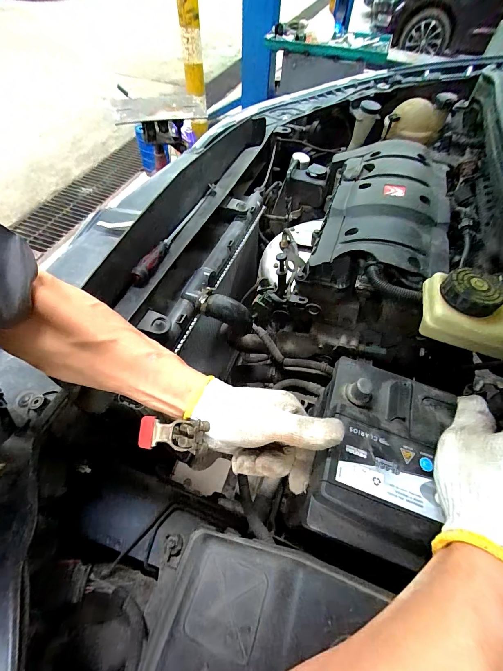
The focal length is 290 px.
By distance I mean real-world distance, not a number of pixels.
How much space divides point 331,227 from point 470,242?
8.97 inches

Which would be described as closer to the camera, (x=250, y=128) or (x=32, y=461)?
(x=32, y=461)

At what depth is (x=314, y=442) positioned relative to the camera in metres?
0.245

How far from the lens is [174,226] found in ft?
1.726

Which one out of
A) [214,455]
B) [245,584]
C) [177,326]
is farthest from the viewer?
[214,455]

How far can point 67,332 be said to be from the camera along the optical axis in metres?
0.290

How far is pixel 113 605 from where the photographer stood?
415 mm

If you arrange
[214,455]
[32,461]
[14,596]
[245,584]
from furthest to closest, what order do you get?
[214,455] > [32,461] > [14,596] > [245,584]

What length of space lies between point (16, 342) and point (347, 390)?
334 millimetres

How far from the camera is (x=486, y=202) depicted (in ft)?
1.673

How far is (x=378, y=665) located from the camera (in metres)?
0.147

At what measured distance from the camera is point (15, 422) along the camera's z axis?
374 millimetres

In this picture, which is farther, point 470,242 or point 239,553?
point 470,242

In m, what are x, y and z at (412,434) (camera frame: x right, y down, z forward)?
(0.145, 0.089, 0.267)

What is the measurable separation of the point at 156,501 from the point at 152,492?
16 mm

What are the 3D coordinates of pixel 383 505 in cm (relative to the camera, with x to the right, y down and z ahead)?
(10.4, 13.3, 23.2)

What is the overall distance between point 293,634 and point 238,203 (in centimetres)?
66.0

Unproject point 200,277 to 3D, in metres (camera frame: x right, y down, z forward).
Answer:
(-0.093, -0.106, 0.541)

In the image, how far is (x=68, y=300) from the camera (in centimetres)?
29.7

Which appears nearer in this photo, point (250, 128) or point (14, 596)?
point (14, 596)

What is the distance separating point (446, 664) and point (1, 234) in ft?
1.320

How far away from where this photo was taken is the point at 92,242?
2.092 ft

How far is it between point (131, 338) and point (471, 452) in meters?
0.312
